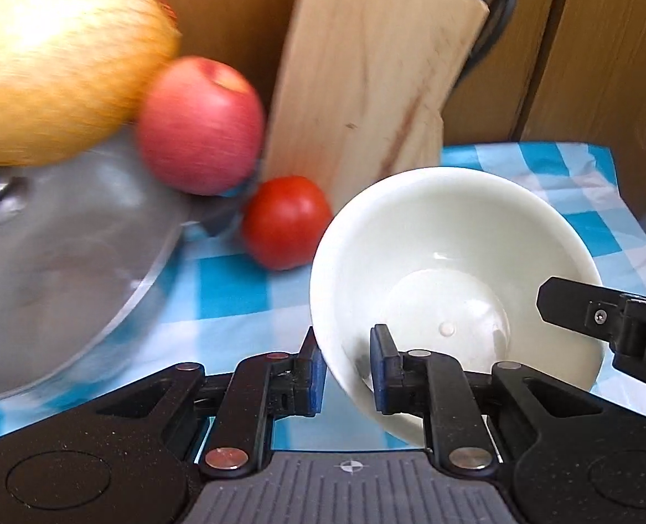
Operator: Can you measure the spot at (485, 273) to the spot at (401, 164)?
1: 250 millimeters
2: 160 millimeters
3: 102 millimeters
Robot: 2
Operator: Determine whether the spot at (181, 414) is positioned at a distance of less than 160 millimeters from the camera.
1: No
2: Yes
Robot: 2
Operator: Which one is farther, camera-wise: the spot at (61, 169) or the spot at (401, 164)?
1: the spot at (61, 169)
2: the spot at (401, 164)
Robot: 2
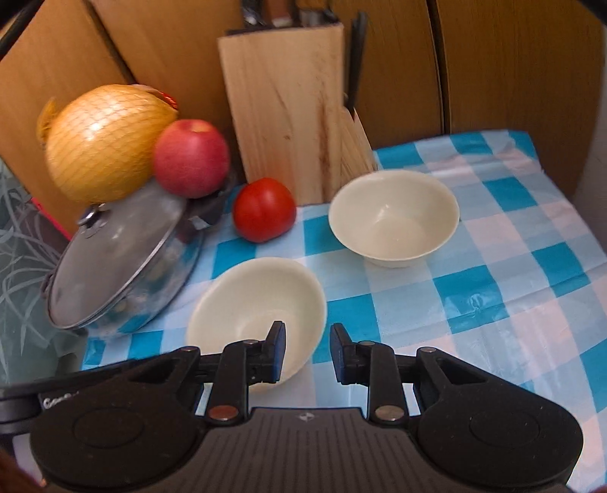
Operator: Can you measure the spot at (328, 81) to the spot at (286, 311)?
1: 109 millimeters
2: 208 millimeters
Robot: 2
Operator: Determine whether the spot at (414, 34) is positioned at a distance of less than 100 millimeters from the camera.
1: No
2: Yes
Robot: 1
Operator: Which one is farther, camera-wise: the spot at (178, 281) or the spot at (328, 81)?
1: the spot at (178, 281)
2: the spot at (328, 81)
Robot: 1
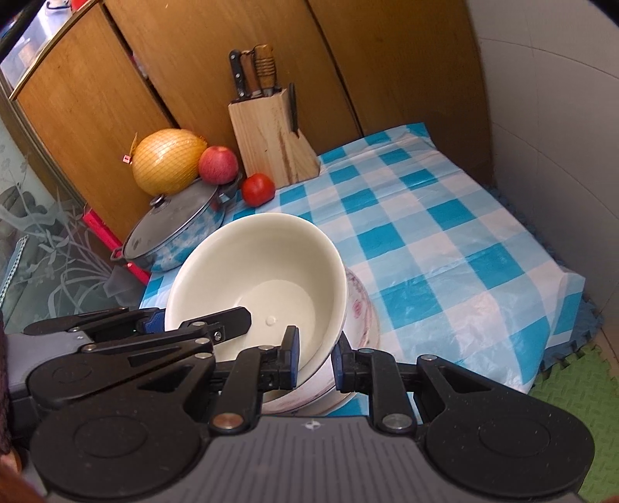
Operator: Can you measure the spot at (272, 298) to the spot at (324, 344)?
1: 45 millimeters
2: 106 millimeters
3: 69 millimeters
Robot: 3
Operator: Determine whether the spot at (202, 304) is positioned at a distance of less than 100 millimeters from the camera.
1: Yes
2: No
Robot: 2
Operator: Which one is farther, camera-wise: the spot at (475, 160) or the spot at (272, 298)?
1: the spot at (272, 298)
2: the spot at (475, 160)
Robot: 2
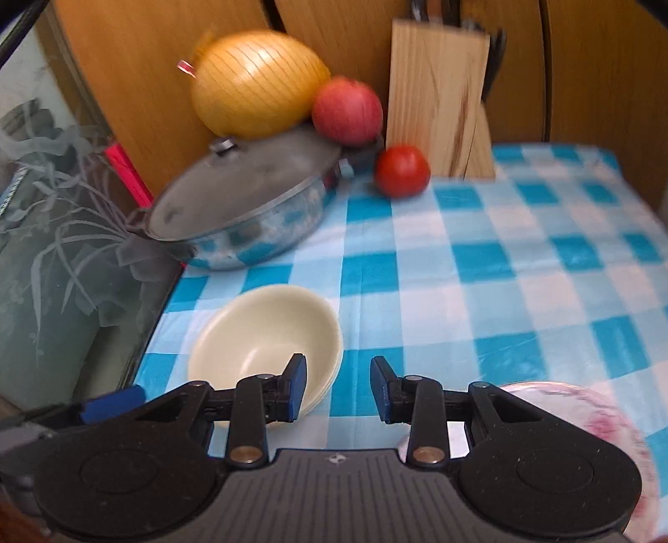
Operator: Can you measure the spot at (81, 326) to the spot at (427, 305)?
1: 341 millimeters
2: 163 millimeters
3: 713 millimeters
4: 78 millimeters
Robot: 3
Operator: Determine whether the spot at (214, 372) is positioned at a distance of less than 390 millimeters from the camera.
1: No
2: Yes
Robot: 2
